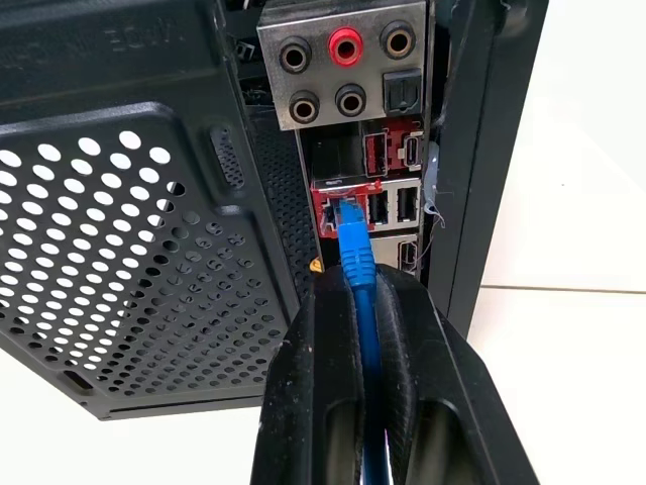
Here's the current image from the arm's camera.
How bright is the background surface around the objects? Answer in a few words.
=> Very bright, nearly white
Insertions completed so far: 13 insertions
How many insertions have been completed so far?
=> So far, 13 insertions have been completed.
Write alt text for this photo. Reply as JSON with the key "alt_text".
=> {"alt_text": "A black gripper holding a blue cable at the rear ports of a black computer case"}
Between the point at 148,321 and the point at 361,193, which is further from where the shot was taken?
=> the point at 148,321
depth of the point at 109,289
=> 0.140 metres
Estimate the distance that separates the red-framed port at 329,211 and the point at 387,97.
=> 0.039 metres
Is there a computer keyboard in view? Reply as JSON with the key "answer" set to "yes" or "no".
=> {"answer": "no"}
